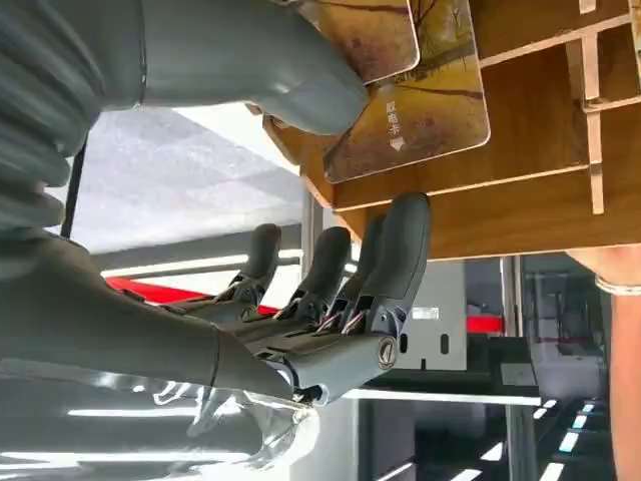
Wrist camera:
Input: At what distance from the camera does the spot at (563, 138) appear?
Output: 13.5cm
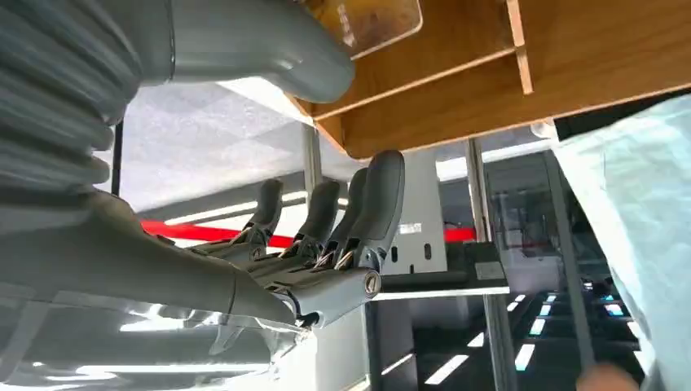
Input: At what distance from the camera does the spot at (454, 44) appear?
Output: 14.7cm
